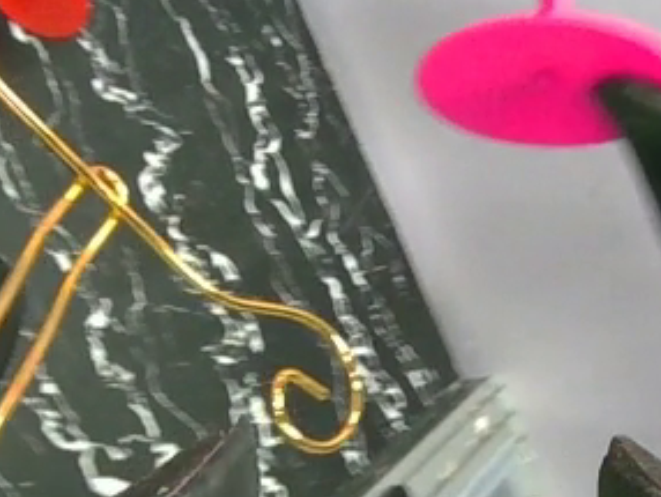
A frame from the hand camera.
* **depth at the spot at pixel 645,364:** 78.4 centimeters.
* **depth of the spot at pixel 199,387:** 62.7 centimeters.
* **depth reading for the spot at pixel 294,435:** 66.6 centimeters.
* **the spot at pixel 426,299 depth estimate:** 84.8 centimeters.
